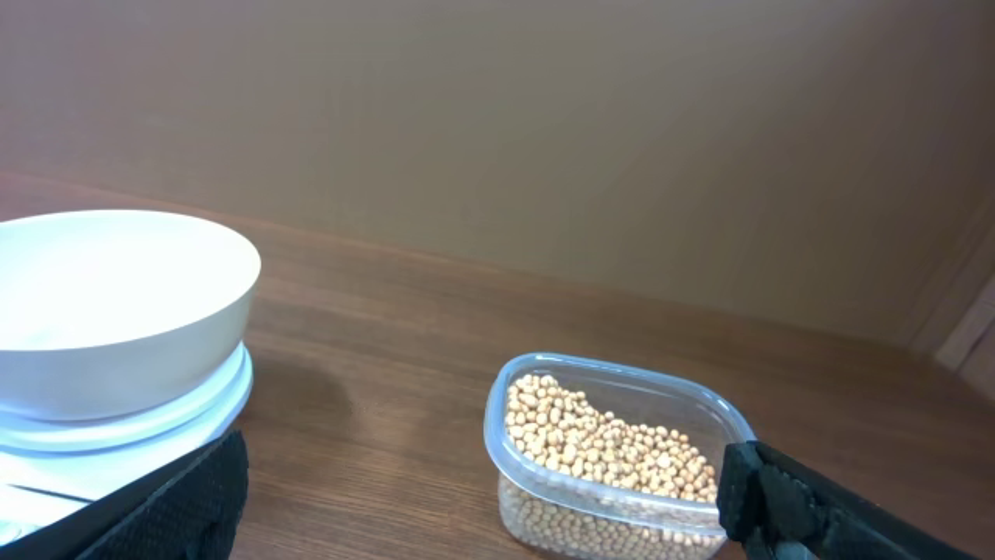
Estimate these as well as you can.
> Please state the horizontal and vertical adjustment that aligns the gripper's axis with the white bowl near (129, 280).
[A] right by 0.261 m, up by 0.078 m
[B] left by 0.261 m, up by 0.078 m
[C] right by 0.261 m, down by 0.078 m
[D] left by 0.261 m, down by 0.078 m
D
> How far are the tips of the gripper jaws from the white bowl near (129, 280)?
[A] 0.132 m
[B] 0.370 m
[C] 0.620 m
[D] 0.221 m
B
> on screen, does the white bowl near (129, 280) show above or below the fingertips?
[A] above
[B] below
A
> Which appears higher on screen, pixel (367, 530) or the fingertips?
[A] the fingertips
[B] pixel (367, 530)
A
